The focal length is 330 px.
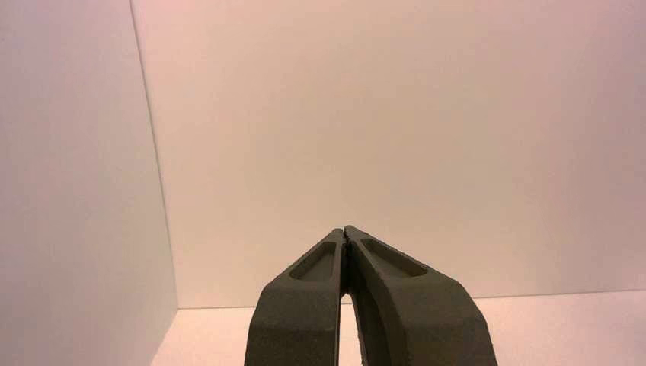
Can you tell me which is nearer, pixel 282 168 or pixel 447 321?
pixel 447 321

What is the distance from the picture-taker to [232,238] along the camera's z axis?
631 mm

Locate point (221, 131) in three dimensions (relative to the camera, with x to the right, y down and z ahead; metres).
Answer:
(-0.172, -0.093, 0.564)

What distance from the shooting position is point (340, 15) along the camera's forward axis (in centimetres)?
51.7

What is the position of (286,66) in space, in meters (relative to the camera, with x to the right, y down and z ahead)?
(-0.058, -0.195, 0.539)

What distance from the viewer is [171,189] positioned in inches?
23.46

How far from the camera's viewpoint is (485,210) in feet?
2.084

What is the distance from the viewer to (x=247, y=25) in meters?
0.520

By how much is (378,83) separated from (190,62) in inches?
12.20

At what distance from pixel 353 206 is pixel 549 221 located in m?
0.398

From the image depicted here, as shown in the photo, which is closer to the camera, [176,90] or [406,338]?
[406,338]

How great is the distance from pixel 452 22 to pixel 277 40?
0.926ft

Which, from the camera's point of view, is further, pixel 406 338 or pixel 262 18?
pixel 262 18

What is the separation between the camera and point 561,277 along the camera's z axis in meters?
0.702

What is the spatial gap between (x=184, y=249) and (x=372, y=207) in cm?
36.9

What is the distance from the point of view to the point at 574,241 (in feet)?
2.208

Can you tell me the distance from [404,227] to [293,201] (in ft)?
0.717

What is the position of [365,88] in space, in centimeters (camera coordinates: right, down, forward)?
(7.2, -16.3, 55.0)

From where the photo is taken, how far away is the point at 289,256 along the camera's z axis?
0.650 meters

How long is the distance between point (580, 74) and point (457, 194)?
28.7cm

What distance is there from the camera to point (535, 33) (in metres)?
0.537
